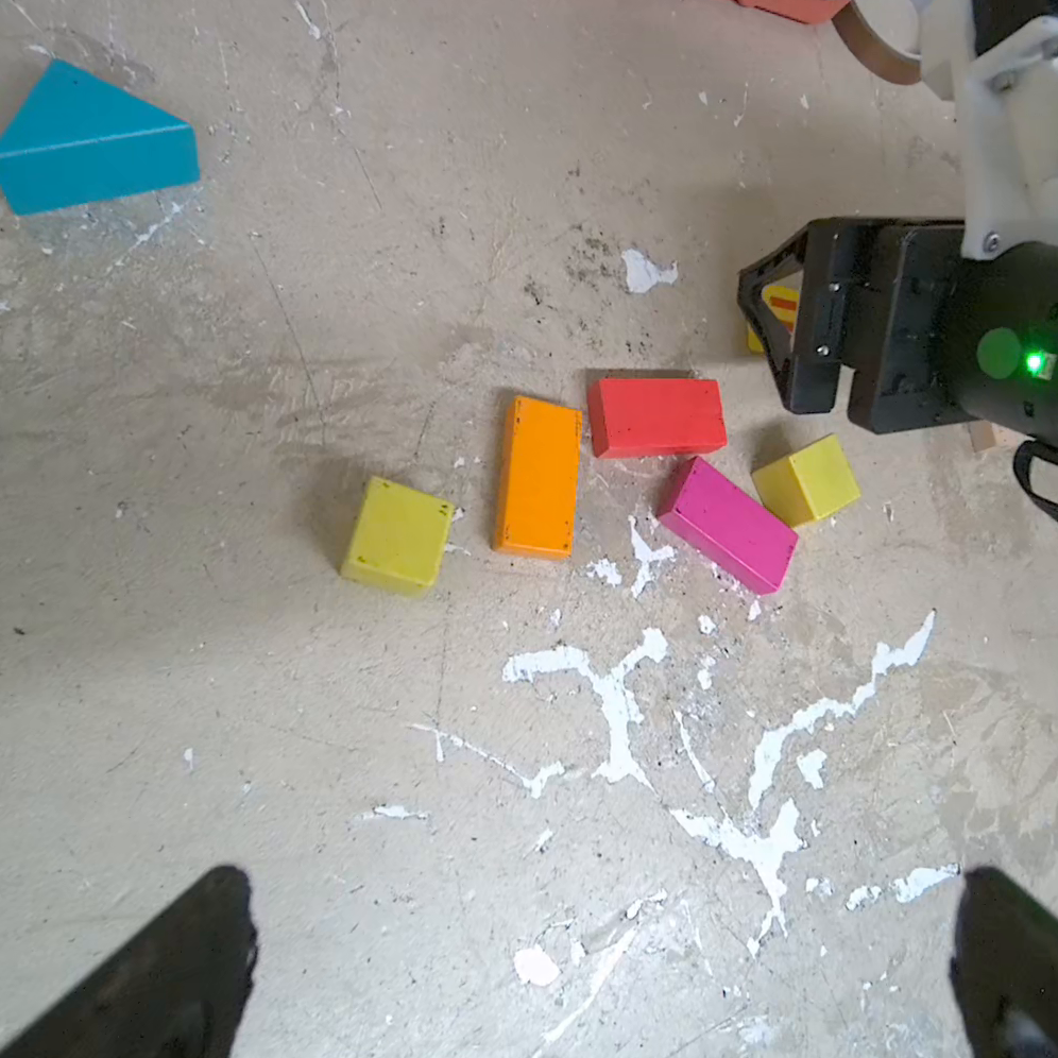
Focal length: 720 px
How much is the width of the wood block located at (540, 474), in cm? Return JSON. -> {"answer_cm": 3.1}
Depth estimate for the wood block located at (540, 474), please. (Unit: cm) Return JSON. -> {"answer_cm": 28.1}
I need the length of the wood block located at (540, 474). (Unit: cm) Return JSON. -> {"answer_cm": 5.9}
